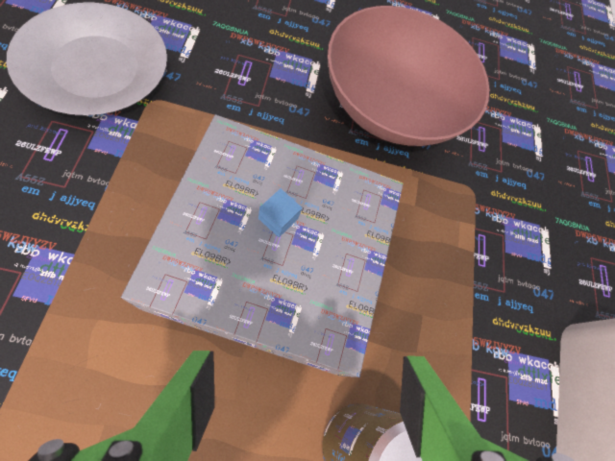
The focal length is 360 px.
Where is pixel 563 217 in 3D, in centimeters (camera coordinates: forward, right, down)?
(44.2, 31.1, -1.6)

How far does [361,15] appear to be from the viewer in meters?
0.426

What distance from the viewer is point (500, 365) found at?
362 millimetres

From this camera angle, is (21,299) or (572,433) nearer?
(21,299)

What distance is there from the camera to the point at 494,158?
456mm

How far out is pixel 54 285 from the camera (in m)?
0.318

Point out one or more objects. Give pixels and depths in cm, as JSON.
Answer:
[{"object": "cube", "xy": [280, 212], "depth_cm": 28.6}, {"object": "box", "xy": [260, 270], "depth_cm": 29.2}, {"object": "plate", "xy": [86, 59], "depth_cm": 40.0}, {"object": "bowl", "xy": [406, 76], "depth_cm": 47.2}]

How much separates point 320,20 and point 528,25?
0.335 meters

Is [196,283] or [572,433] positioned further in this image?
[572,433]

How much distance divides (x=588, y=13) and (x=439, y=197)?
0.485 meters

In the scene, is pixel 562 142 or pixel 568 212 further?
pixel 562 142

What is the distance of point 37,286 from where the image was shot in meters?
0.315

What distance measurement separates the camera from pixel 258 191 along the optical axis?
1.037 feet

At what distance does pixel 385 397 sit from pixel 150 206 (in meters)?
0.288

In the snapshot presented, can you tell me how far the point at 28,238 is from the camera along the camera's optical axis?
328 millimetres

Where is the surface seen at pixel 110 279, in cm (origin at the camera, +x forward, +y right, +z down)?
(32.7, -17.7, 4.5)

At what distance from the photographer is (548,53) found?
54.9 centimetres

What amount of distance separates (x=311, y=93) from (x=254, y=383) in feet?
1.082
